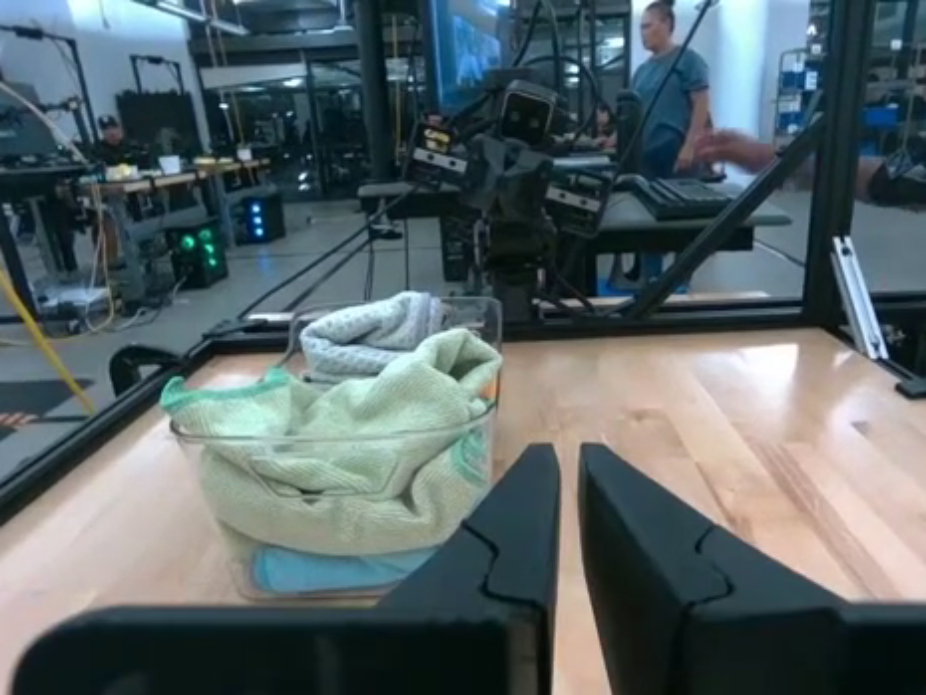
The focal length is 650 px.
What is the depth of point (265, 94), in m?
5.015
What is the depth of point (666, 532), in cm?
7.3
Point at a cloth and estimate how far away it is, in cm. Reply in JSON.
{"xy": [359, 337], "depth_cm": 44.8}
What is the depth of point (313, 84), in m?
5.009
